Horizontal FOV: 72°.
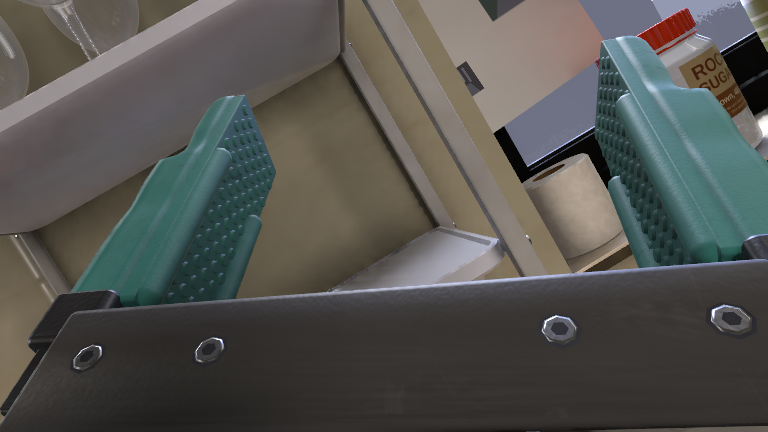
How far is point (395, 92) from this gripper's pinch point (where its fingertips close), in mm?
320

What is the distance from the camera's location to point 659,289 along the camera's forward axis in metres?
0.062

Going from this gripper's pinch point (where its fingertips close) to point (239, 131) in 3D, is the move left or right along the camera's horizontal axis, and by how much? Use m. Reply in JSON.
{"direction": "left", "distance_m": 0.049}

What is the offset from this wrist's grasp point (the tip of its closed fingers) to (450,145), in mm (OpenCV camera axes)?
(22, -5, 108)

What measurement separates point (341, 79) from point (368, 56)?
31 mm

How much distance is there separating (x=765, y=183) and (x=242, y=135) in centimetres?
11.7

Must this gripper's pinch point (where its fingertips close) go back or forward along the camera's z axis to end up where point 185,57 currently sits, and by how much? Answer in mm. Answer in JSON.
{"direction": "forward", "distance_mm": 124}

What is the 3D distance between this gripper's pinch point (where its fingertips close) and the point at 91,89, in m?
0.182

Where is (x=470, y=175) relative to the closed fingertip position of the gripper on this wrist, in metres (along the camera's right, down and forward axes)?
(0.032, 0.009, 0.108)

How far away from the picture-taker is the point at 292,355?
0.065 metres

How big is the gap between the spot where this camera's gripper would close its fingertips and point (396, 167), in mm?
312

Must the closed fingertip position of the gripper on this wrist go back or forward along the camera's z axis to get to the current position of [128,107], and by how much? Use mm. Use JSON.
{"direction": "forward", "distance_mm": 145}

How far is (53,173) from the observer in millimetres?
327

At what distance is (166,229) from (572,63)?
606 mm

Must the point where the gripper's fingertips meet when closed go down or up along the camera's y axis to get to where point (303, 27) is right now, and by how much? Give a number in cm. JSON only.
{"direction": "up", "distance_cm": 8.7}

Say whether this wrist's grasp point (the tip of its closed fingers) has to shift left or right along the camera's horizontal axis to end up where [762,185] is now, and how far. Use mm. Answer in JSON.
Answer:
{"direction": "right", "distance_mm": 50}

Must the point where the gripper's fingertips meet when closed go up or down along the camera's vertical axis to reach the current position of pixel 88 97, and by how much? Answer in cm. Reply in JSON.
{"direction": "up", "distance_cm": 2.8}

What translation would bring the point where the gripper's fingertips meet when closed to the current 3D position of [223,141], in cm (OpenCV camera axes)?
(-5.1, 1.0, -1.6)

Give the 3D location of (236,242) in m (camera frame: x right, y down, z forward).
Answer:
(-0.038, 0.007, 0.135)

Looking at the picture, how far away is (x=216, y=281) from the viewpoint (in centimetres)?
12.4
